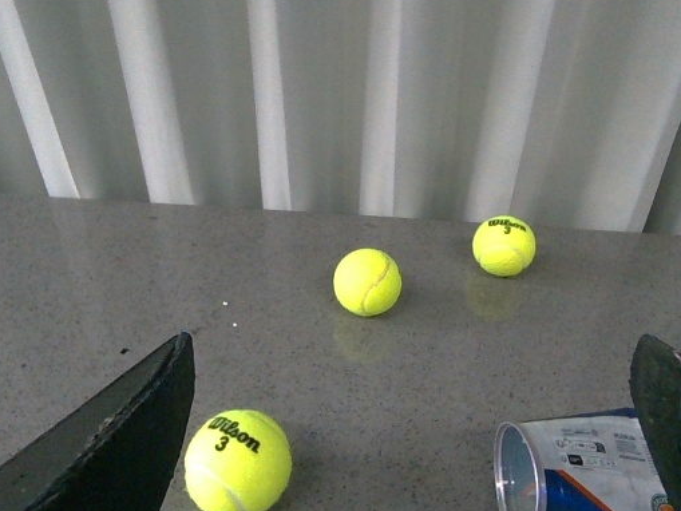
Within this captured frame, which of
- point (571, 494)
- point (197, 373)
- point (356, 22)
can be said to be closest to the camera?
point (571, 494)

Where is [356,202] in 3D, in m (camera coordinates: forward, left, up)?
(0.724, -0.022, 0.072)

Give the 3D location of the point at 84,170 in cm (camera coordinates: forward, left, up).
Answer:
(71.7, 34.0, 11.3)

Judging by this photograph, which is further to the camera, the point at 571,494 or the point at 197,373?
the point at 197,373

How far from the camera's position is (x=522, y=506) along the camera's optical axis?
359 millimetres

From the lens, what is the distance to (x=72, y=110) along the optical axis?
67.0 cm

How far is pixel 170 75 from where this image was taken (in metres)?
0.63

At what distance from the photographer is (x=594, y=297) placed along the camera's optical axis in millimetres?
581

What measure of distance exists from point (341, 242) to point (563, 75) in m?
0.33

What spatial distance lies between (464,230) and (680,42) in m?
0.32

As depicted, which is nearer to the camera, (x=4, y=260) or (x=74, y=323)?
(x=74, y=323)

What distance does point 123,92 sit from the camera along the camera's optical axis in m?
0.66

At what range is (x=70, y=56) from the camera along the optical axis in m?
0.64

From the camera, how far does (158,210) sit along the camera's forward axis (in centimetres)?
71.9

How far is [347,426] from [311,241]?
28.7 centimetres

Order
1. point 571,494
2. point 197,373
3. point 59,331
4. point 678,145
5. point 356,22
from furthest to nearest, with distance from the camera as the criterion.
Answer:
point 678,145 → point 356,22 → point 59,331 → point 197,373 → point 571,494

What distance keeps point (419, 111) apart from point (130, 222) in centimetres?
38.9

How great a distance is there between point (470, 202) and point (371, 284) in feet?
0.88

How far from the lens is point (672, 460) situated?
8.7 centimetres

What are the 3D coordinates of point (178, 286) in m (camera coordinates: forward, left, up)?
(0.571, 0.171, -0.033)

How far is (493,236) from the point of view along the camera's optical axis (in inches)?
22.95

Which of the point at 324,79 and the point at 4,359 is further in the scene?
the point at 324,79

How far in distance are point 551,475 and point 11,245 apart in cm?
62.0
